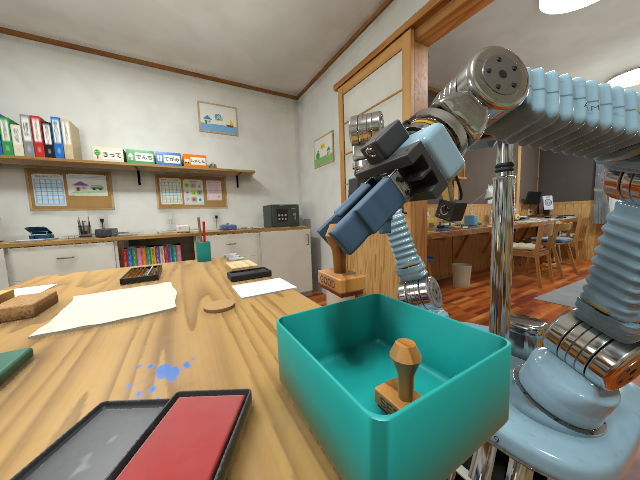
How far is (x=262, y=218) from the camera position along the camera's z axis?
2.921m

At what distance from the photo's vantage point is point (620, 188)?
0.356 meters

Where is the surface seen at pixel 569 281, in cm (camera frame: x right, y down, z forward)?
(304.0, 50.6, 295.8)

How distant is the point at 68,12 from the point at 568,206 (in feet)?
22.103

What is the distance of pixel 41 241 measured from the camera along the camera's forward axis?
5.464 feet

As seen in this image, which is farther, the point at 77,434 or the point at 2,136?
the point at 2,136

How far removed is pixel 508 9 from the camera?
6.010ft

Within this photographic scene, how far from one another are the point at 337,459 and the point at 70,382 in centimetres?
31.6

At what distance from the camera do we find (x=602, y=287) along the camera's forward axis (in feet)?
1.379

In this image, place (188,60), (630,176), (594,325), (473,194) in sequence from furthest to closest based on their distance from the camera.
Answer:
(473,194) → (188,60) → (594,325) → (630,176)

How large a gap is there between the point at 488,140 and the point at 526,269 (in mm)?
3781

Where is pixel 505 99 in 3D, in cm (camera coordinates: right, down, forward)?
(18.2, -13.8, 23.9)

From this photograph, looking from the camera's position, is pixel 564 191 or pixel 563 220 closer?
pixel 563 220

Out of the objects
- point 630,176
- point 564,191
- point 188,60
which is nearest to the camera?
point 630,176

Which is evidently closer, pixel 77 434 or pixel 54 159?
pixel 77 434

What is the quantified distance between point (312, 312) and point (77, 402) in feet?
0.822

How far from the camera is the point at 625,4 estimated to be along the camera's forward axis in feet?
5.992

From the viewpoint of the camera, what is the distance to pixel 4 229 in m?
1.902

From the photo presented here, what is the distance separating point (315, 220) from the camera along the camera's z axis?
9.482ft

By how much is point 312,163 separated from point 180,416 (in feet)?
9.314

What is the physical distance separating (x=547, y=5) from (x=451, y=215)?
2640 mm

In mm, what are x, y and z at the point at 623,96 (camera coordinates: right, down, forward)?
(334, -158, 267)

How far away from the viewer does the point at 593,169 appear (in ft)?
13.085
